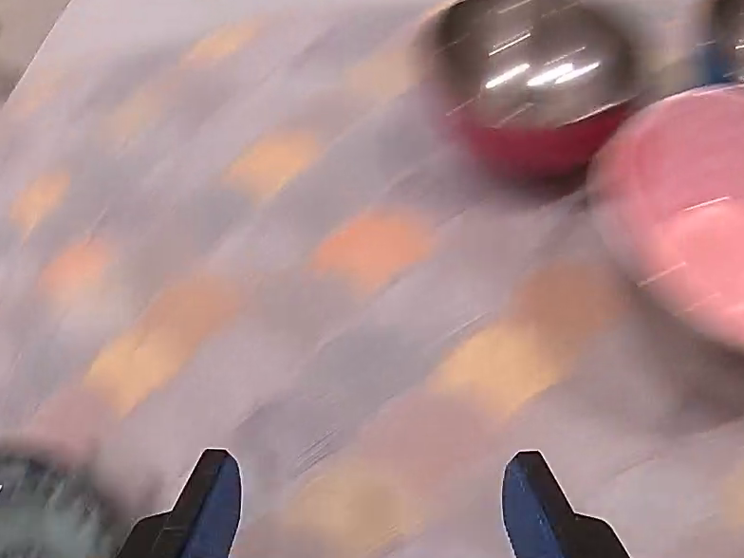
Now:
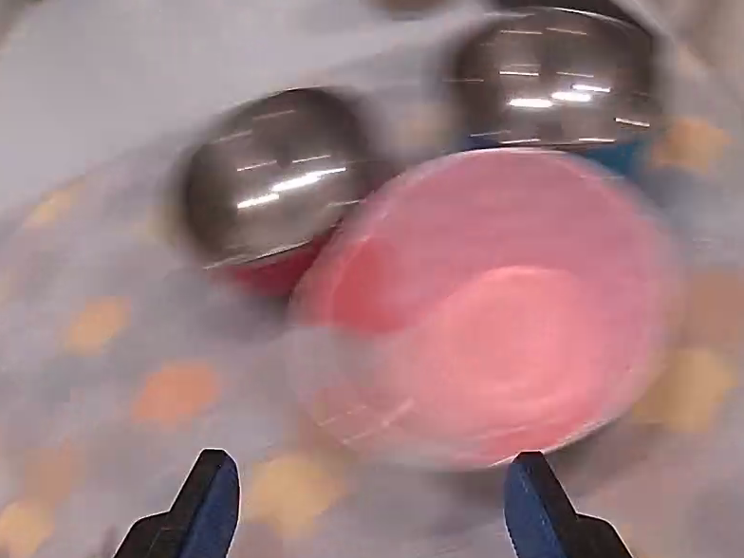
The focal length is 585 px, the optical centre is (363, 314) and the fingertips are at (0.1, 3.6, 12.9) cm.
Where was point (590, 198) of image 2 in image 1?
out of view
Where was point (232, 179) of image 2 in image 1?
[480, 52]
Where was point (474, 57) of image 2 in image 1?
[723, 15]
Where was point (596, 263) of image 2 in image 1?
out of view
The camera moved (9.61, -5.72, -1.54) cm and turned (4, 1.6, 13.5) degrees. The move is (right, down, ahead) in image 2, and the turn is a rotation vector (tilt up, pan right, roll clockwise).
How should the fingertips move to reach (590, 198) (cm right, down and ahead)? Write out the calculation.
In image 1: out of view, so can't triangulate
Depth ≈ 23.3 cm
Right of the camera ≈ 9.7 cm
Down from the camera ≈ -4.9 cm
Offset = (right, down, depth) − fingertips = (9.7, -4.9, 23.3) − (0.1, 3.6, 12.9) = (9.6, -8.5, 10.4) cm
Between the fingers? no
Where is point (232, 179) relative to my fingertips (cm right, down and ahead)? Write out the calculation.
In image 1: (480, 52)
Lens distortion: significant, but it mostly cancels in the depth
Corrected for the turn = (480, 52) rotated by (-4, -1.6, -13.5) degrees = (403, 83)
Shift in x = 403 − 232 = 171 px
Pixels from centre = 403 − 363 = 40 px
Depth = (focal length × move right − pixels from centre × move ahead) ÷ shift = (585 × 9.61 − 40 × (-1.54)) ÷ 171 = (5621.85 − (-61.6)) ÷ 171 = 5683.45 ÷ 171 = 33.2 cm
Right of the camera ≈ -7.7 cm
Down from the camera ≈ -7.9 cm
Offset = (right, down, depth) − fingertips = (-7.7, -7.9, 33.2) − (0.1, 3.6, 12.9) = (-7.8, -11.5, 20.3) cm
Between the fingers? no
